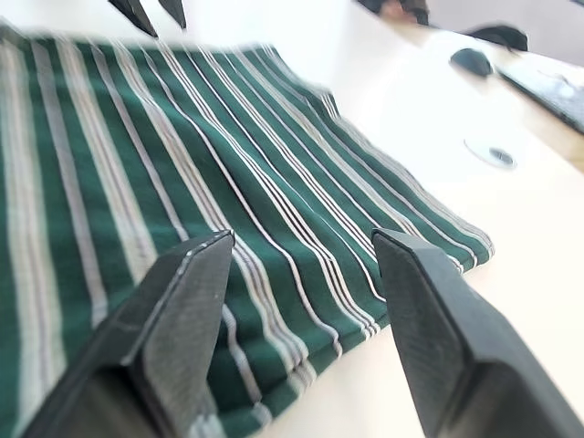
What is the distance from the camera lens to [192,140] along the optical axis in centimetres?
18.6

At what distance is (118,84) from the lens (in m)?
0.212

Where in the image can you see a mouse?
(474,61)

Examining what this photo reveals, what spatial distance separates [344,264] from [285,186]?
0.070 m

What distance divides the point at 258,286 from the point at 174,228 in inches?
2.18

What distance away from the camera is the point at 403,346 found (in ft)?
0.245

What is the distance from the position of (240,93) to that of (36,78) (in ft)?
0.492

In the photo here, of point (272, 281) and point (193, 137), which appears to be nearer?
point (272, 281)

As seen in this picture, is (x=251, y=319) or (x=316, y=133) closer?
(x=251, y=319)

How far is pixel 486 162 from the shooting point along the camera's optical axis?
0.302 meters

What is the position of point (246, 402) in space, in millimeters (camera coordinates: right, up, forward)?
(-18, -63, 100)

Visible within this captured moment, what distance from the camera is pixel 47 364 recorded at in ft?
0.332

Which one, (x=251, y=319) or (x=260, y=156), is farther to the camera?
(x=260, y=156)

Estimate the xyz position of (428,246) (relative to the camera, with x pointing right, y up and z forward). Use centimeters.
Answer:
(3.5, -0.5, 7.5)

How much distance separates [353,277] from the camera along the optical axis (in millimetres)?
149

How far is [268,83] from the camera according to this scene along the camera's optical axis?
0.936 ft

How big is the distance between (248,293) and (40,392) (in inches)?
3.15

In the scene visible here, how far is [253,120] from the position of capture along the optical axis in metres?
0.238
